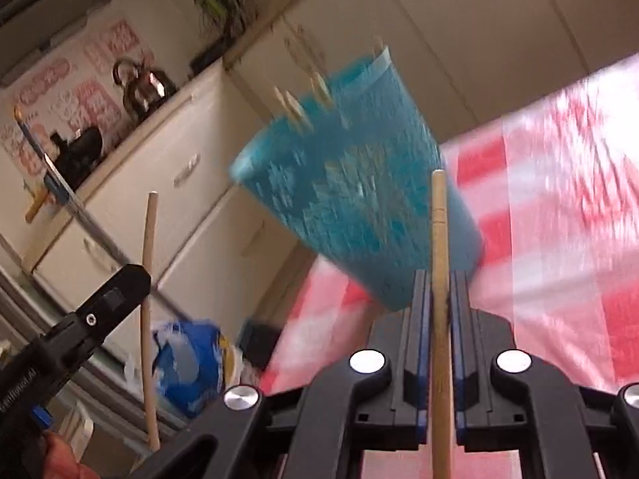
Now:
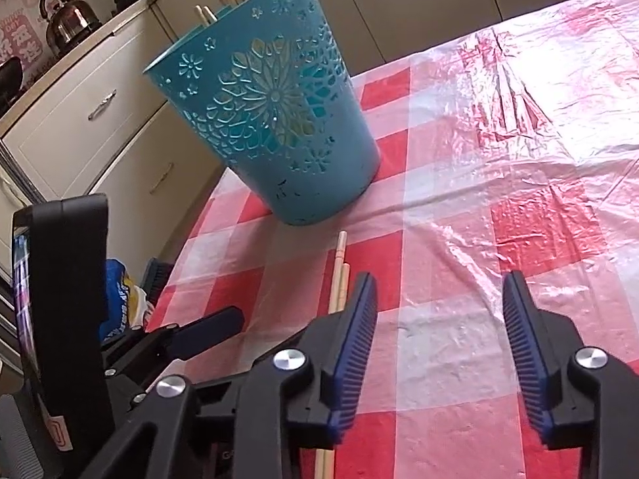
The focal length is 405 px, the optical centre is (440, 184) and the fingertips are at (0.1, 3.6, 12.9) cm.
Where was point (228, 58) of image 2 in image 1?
[320, 169]
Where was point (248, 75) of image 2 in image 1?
[343, 182]
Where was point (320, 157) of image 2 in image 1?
[425, 251]
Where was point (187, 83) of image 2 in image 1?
[280, 194]
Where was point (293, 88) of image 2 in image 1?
[391, 189]
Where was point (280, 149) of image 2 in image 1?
[383, 248]
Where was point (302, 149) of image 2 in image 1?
[405, 246]
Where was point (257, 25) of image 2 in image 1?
[348, 136]
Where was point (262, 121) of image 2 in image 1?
[362, 223]
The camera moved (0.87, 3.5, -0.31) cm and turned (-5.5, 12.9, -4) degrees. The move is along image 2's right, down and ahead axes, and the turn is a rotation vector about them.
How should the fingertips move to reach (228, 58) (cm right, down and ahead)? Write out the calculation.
Same point in image 1: (320, 169)
Lens distortion: too large to triangulate
Depth: about 19.4 cm
Right of the camera: about -11.8 cm
Down from the camera: about -7.0 cm
Offset = (right, down, depth) - fingertips = (-11.8, -7.0, 19.4) - (0.1, 3.6, 12.9) = (-11.9, -10.6, 6.5) cm
Between the fingers? no
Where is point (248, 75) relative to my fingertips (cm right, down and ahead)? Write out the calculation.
Same point in image 1: (343, 182)
Lens distortion: too large to triangulate
Depth: about 20.5 cm
Right of the camera: about -10.9 cm
Down from the camera: about -6.2 cm
Offset = (right, down, depth) - fingertips = (-10.9, -6.2, 20.5) - (0.1, 3.6, 12.9) = (-11.0, -9.8, 7.6) cm
Between the fingers? no
